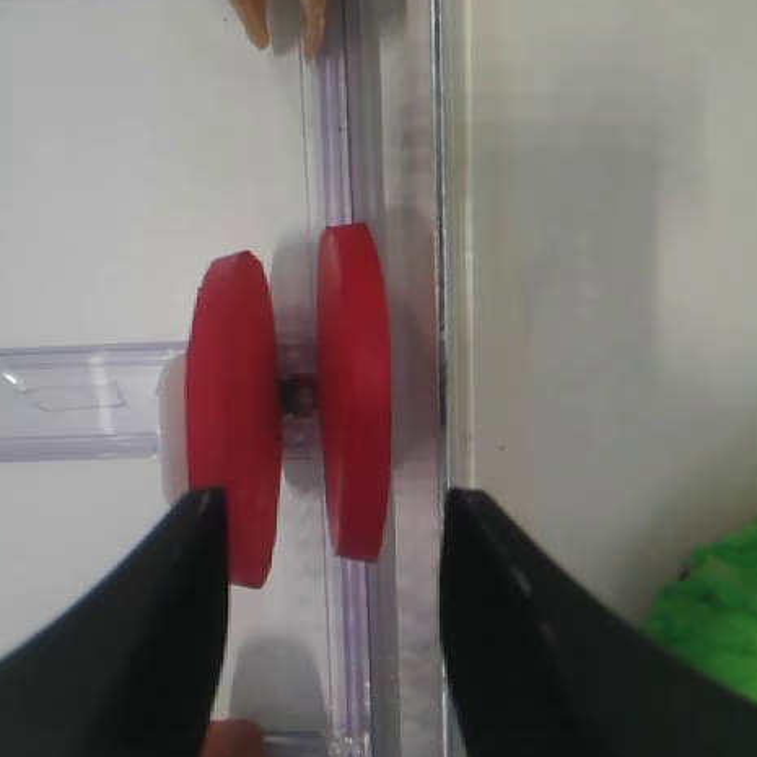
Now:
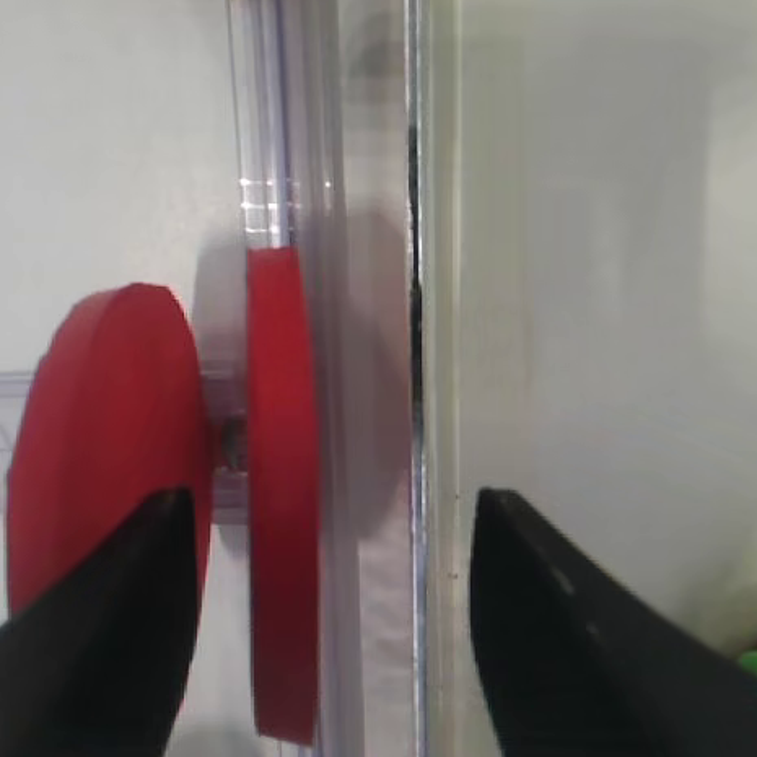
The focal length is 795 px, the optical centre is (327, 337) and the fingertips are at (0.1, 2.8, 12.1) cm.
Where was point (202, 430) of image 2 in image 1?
[276, 386]
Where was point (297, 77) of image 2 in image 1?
[354, 122]
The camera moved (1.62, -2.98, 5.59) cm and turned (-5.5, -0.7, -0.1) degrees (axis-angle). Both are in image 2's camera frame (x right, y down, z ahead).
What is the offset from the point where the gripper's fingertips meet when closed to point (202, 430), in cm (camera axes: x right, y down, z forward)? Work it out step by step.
Match in image 1: (276, 386)
Lens distortion: small
Corrected for the turn = (276, 386) rotated by (5.5, 0.7, 0.1) degrees = (286, 310)
Shift in y = 310 - 430 = -120 px
Pixels from centre = 310 - 337 = -27 px
Depth = (focal length · move down - pixels from centre · move ahead) / shift = (795 · (-2.98) - (-27) · 5.59) / (-120) = (-2369.1 - (-150.93)) / (-120) = -2218.17 / (-120) = 18.5 cm
Right of the camera = (x - centre x) · depth / focal length = (202 - 327) · 18.5 / 795 = -2.9 cm
Down from the camera = (y - centre y) · depth / focal length = (430 - 337) · 18.5 / 795 = 2.2 cm
From the fingertips = (right, down, depth) - fingertips = (-2.9, 2.2, 18.5) - (0.1, 2.8, 12.1) = (-3.0, -0.6, 6.4) cm
Is that point where the fingertips would close? no
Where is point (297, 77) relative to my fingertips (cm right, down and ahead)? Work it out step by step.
Match in image 1: (354, 122)
Lens distortion: small
Corrected for the turn = (354, 122) rotated by (5.5, 0.7, 0.1) degrees = (365, 38)
Shift in x = 365 - 297 = 68 px
Pixels from centre = 365 - 327 = 38 px
Depth = (focal length · move right - pixels from centre · move ahead) / shift = (795 · 1.62 - 38 · 5.59) / 68 = (1287.9 - 212.42) / 68 = 1075.48 / 68 = 15.8 cm
Right of the camera = (x - centre x) · depth / focal length = (297 - 327) · 15.8 / 795 = -0.6 cm
Down from the camera = (y - centre y) · depth / focal length = (77 - 337) · 15.8 / 795 = -5.2 cm
From the fingertips = (right, down, depth) - fingertips = (-0.6, -5.2, 15.8) - (0.1, 2.8, 12.1) = (-0.7, -8.0, 3.7) cm
Is that point where the fingertips would close? no
